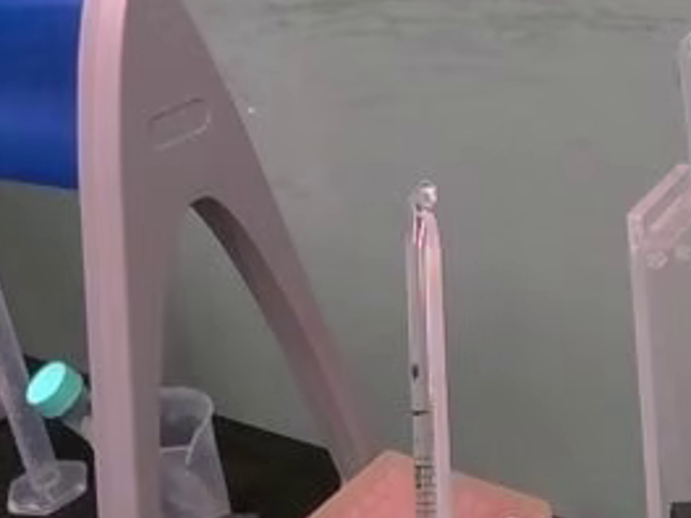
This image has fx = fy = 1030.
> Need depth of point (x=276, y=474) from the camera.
21.6 inches
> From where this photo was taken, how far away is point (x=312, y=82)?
32.2 inches
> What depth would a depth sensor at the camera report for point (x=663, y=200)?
12.3 inches
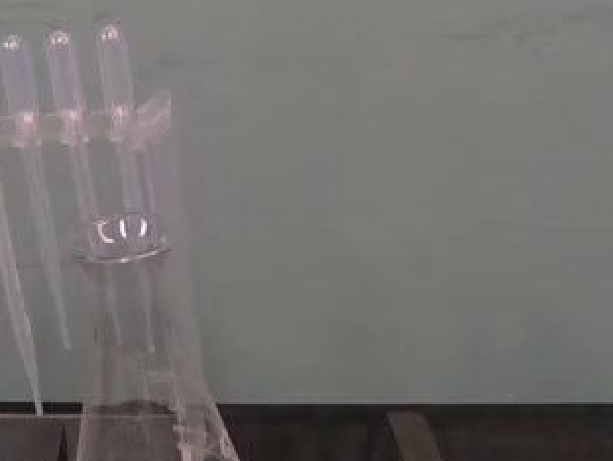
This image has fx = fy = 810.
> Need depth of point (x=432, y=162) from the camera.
26.5 inches
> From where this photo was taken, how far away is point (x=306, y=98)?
25.9 inches
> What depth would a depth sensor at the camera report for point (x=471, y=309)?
28.3 inches
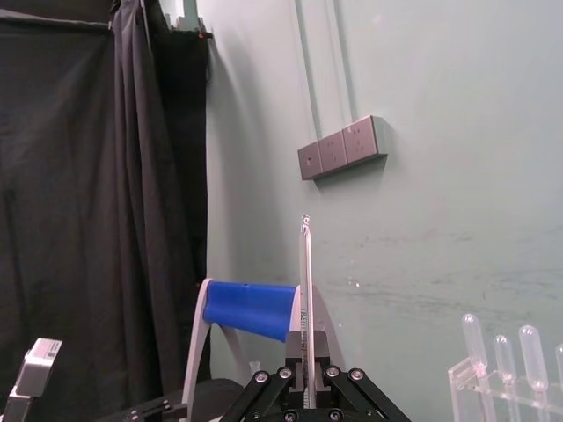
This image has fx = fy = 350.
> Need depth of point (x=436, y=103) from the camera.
26.3 inches
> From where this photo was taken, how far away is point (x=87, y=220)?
45.9 inches
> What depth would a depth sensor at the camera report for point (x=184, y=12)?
57.2 inches
